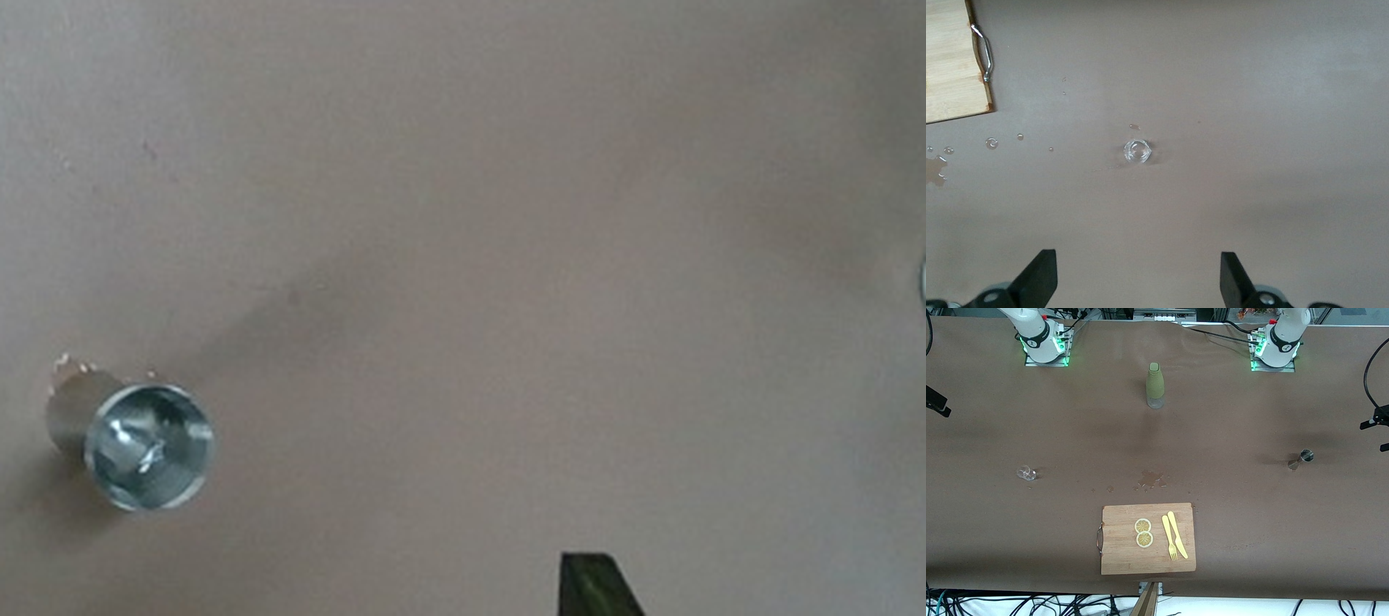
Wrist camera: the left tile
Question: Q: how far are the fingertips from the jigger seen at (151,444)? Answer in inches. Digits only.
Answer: 10.2

